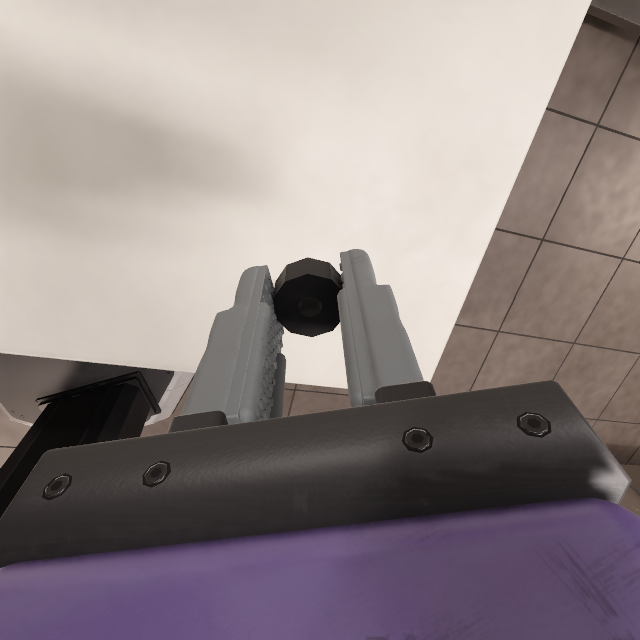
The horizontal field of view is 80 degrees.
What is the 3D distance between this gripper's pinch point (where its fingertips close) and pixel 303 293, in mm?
15

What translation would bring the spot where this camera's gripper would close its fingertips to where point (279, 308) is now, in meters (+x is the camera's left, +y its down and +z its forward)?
(0.011, 0.008, -0.012)

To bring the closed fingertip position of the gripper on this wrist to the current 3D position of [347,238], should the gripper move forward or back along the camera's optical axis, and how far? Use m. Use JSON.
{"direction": "forward", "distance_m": 0.119}

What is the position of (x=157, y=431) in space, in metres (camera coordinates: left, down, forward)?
(0.550, 0.378, 1.292)

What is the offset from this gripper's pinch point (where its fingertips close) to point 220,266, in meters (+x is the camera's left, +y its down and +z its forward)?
(0.065, -0.025, 0.113)

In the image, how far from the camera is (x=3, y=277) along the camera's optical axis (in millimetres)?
247

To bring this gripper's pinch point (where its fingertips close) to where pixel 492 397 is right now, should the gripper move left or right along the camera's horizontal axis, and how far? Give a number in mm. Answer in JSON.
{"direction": "right", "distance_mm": 33}

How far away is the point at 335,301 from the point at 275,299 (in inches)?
0.86

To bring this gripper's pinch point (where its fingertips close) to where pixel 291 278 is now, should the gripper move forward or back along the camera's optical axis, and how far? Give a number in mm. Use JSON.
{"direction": "back", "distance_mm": 18}

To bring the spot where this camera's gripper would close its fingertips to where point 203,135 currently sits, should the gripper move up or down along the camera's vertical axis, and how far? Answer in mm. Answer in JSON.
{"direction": "up", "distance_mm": 98}

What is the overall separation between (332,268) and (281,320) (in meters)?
0.028

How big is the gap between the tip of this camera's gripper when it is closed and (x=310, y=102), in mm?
142

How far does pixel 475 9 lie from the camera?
22.3 centimetres

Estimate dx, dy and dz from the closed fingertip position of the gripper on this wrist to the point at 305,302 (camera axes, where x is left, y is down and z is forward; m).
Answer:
(0.002, 0.006, -0.001)

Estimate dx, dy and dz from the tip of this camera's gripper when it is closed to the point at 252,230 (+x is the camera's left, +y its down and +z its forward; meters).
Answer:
(0.042, -0.048, 0.106)

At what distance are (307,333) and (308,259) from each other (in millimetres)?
28

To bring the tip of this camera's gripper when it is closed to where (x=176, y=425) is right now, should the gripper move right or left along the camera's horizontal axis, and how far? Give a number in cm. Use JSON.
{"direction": "left", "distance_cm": 2.7}

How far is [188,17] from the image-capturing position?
0.204m

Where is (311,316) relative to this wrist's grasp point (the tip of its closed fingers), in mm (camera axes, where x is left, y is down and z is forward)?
(-1, 11, -9)

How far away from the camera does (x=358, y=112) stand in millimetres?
237
